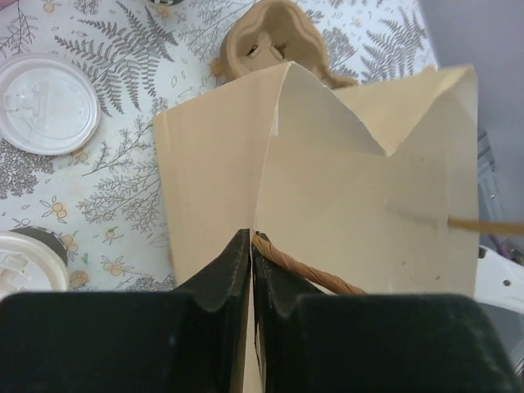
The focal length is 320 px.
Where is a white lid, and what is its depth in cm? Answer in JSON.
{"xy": [50, 106], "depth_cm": 30.7}
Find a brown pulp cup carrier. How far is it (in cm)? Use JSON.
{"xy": [275, 33], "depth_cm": 35.9}
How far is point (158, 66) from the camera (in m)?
0.352
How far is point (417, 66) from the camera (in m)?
0.498
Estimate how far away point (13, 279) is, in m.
0.224
